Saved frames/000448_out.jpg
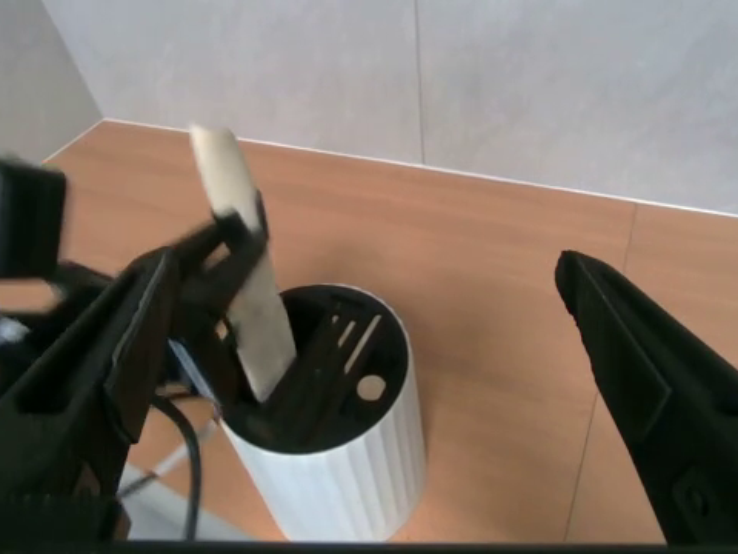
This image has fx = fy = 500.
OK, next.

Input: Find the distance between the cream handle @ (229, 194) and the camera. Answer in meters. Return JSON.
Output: {"value_m": 0.315}
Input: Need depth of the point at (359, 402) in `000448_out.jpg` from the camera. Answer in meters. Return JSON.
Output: {"value_m": 0.345}
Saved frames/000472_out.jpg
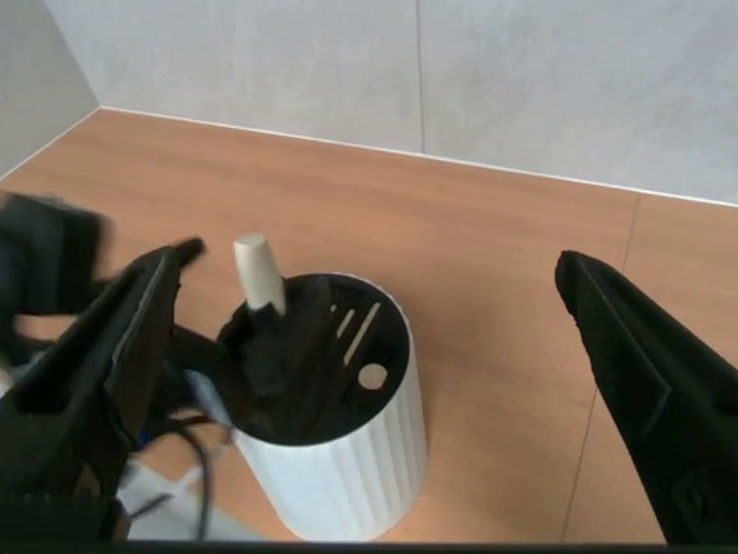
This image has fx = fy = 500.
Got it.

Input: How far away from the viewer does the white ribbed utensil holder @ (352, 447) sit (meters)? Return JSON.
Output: {"value_m": 0.339}
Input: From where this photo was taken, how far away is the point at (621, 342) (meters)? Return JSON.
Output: {"value_m": 0.105}
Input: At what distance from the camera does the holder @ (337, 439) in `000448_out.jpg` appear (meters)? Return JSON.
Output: {"value_m": 0.326}
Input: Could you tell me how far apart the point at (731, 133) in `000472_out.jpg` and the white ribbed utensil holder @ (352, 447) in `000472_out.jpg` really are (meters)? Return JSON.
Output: {"value_m": 0.602}
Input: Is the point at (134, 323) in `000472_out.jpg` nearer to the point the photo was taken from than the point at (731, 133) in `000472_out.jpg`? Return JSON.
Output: {"value": true}
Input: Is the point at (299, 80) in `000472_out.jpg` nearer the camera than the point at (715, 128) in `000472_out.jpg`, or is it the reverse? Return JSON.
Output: {"value": "point at (715, 128) in `000472_out.jpg`"}
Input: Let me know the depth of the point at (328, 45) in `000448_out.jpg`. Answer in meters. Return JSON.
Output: {"value_m": 0.768}
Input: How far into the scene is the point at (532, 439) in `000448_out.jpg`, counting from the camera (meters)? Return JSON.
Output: {"value_m": 0.519}
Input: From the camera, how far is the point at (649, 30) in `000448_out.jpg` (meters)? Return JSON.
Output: {"value_m": 0.575}
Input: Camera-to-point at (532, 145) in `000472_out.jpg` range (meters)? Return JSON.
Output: {"value_m": 0.747}
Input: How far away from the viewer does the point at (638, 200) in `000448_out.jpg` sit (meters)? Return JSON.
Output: {"value_m": 0.734}
